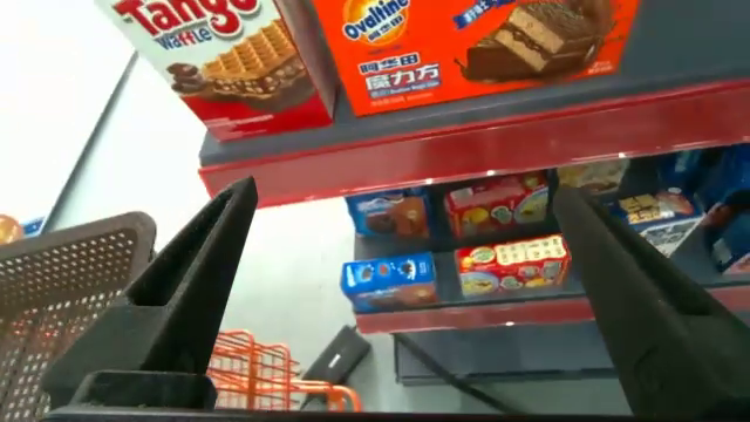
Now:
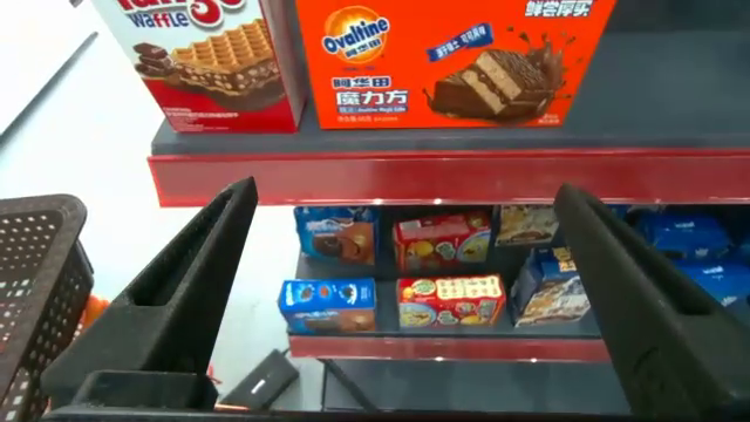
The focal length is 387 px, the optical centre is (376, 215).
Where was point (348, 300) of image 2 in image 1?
[408, 276]
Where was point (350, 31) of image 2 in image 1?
[370, 13]
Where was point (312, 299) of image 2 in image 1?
[372, 278]
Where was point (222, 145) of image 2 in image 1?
[263, 148]
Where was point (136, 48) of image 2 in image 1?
[169, 70]
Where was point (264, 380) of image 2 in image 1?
[339, 354]
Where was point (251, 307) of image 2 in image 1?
[318, 288]
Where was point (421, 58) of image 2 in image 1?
[448, 27]
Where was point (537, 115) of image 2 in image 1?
[586, 65]
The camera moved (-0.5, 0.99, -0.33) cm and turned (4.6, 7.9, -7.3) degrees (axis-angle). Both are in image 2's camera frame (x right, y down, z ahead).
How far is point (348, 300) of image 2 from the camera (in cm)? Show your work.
In image 1: (408, 276)
Lens distortion: small
Without the rotation = (408, 276) rotated by (-4.6, -7.9, 7.3) degrees = (345, 308)
Disparity in y = 308 - 300 = 8 px, too small to triangulate
Depth ~ 52.3 cm
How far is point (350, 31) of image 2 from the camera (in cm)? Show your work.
In image 1: (370, 13)
Lens distortion: small
Without the rotation = (370, 13) rotated by (-4.6, -7.9, 7.3) degrees = (341, 47)
Disparity in y = 47 - 31 = 16 px
Pixels from centre = 47 - 215 = -168 px
Depth = (focal length * move down - pixels from centre * move ahead) / disparity = (387 * 0.99 - (-168) * (-0.33)) / 16 = (383.13 - 55.44) / 16 = 327.69 / 16 = 20.5 cm
